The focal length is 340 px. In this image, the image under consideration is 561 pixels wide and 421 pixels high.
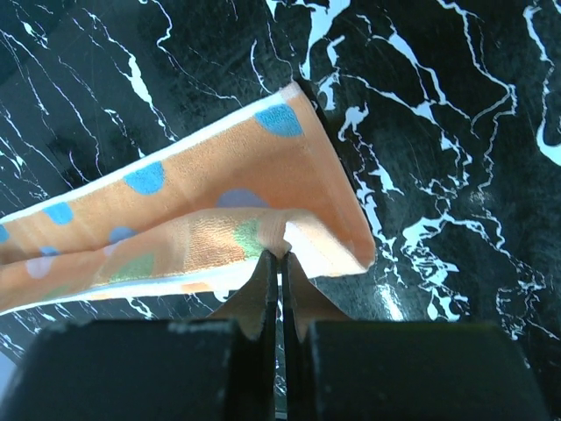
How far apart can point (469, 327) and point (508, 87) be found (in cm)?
15.5

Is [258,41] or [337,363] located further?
[258,41]

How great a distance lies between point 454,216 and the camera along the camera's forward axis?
19.0 cm

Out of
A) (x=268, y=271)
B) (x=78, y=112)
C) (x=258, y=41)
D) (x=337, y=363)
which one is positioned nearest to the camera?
(x=337, y=363)

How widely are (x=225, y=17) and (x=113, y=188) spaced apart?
16.9 cm

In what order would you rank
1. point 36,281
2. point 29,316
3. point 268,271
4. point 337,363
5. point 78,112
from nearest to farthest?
point 337,363 < point 268,271 < point 78,112 < point 36,281 < point 29,316

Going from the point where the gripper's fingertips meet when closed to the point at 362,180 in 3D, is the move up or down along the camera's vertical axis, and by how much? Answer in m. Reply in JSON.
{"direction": "up", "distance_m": 0.039}

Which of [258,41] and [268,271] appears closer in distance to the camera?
[268,271]

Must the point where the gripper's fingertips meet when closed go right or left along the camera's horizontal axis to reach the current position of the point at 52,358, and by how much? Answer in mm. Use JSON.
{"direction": "left", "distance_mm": 20}

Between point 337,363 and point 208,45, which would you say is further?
point 208,45

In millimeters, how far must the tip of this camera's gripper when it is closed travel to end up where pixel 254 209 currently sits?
73

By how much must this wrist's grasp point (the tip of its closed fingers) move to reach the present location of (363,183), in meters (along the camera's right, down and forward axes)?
(0.048, -0.037, 0.049)

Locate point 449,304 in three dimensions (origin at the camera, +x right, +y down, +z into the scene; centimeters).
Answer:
(10.9, 6.0, 22.5)

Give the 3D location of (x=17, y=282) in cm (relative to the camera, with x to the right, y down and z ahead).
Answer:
(-31.4, 8.1, 40.0)

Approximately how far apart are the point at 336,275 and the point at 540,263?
4.69 inches

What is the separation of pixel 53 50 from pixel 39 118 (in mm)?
66

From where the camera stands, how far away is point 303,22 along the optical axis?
163 mm

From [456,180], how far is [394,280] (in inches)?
3.23

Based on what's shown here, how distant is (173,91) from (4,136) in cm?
19.4

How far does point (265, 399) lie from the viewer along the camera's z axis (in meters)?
0.063

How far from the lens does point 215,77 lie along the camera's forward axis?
19.5 cm

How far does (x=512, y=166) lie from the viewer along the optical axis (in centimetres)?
16.5

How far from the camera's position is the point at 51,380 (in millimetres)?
30

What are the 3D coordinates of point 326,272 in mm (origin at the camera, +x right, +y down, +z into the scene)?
(29, 40, 239)

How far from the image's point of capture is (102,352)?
0.105 ft

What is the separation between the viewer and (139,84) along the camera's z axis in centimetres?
21.5

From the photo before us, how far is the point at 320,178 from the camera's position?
20.6cm
